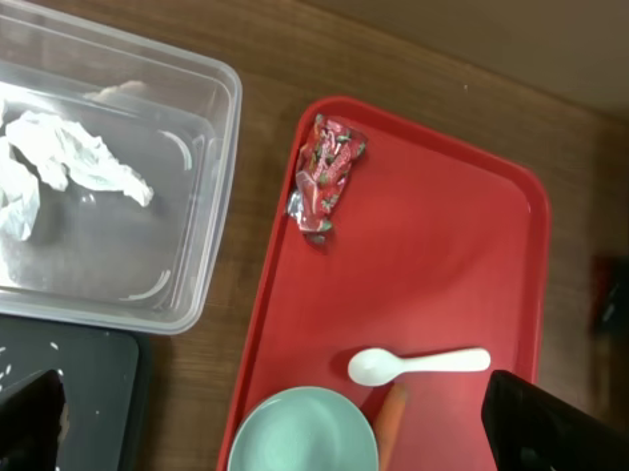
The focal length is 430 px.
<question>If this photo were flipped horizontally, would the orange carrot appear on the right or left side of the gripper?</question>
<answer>left</answer>
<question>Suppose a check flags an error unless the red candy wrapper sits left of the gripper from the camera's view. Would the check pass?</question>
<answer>no</answer>
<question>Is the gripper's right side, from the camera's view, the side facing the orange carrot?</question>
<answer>yes</answer>
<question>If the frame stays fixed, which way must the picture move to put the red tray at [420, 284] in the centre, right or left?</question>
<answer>left</answer>
